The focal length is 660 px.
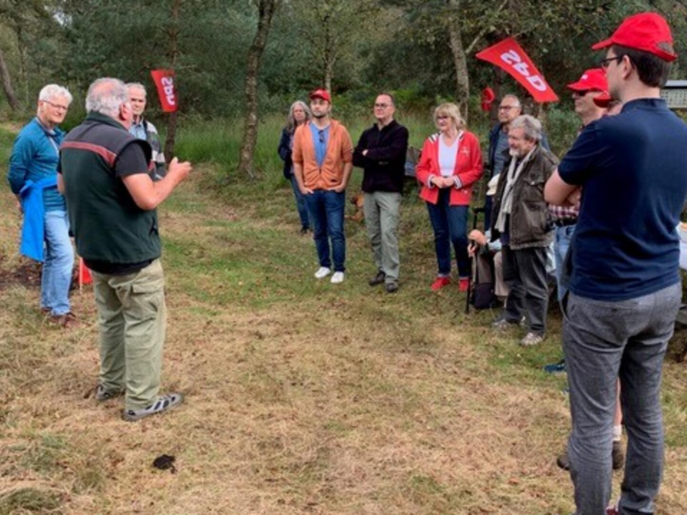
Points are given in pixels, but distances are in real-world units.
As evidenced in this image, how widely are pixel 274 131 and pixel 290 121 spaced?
19.2ft

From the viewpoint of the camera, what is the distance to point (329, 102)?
5913 mm

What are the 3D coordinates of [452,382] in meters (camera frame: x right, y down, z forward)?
(0.66, 0.75, 3.97)

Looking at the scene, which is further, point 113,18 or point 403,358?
point 113,18

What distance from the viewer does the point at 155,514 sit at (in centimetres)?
272

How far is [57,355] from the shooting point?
4.35 metres

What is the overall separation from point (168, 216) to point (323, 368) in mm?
5725

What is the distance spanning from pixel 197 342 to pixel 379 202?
200cm

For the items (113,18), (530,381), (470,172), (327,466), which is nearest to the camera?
(327,466)

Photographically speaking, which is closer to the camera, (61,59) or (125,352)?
(125,352)

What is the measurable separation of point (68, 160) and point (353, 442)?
1909mm

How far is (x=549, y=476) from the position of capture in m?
2.92

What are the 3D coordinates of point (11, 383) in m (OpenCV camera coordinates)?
(-1.85, 0.70, 3.84)

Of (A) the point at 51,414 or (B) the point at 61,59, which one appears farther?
(B) the point at 61,59

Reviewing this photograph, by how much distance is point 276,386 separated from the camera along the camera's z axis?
154 inches

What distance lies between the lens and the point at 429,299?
5615mm

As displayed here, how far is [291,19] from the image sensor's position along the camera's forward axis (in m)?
17.7

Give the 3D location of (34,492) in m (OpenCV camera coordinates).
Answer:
(-1.22, 0.93, 2.71)

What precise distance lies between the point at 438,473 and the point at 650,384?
1117 millimetres

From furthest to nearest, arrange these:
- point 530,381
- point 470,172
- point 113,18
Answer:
point 113,18 → point 470,172 → point 530,381

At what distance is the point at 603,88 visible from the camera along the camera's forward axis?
119 inches

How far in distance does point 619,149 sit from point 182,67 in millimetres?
13750

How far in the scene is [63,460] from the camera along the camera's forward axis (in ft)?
9.79
